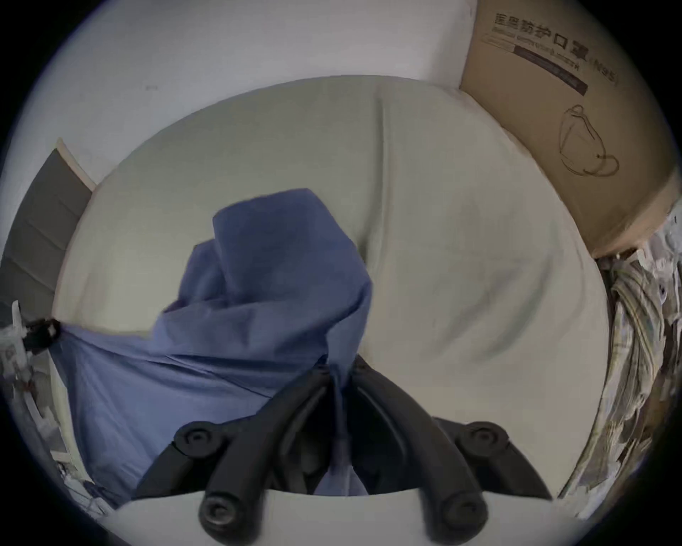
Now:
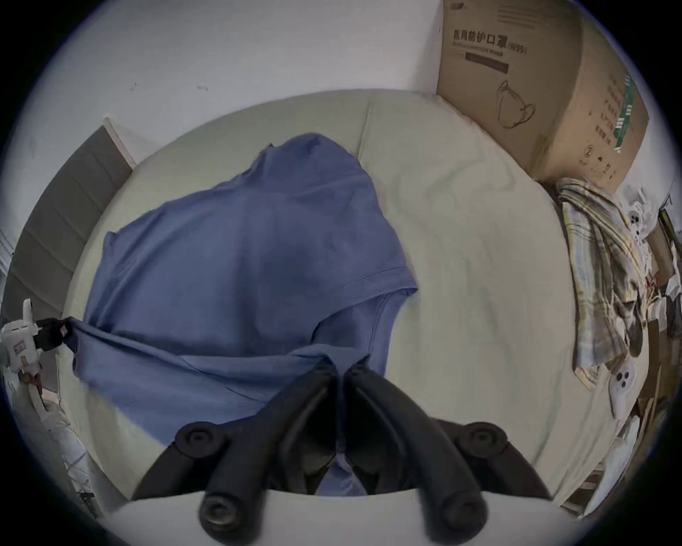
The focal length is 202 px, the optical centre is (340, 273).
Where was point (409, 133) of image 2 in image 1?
[457, 186]
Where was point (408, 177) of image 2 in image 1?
[466, 341]
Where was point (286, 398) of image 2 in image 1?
on the gripper
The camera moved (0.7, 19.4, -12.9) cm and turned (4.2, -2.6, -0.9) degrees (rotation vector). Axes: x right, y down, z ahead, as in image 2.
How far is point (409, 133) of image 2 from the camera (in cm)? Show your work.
Match in image 1: (457, 186)
Lens distortion: too large to triangulate
Estimated depth ~ 32.0 cm
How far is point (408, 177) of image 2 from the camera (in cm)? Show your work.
Match in image 1: (466, 341)
Lens distortion: too large to triangulate
Estimated depth ~ 24.9 cm
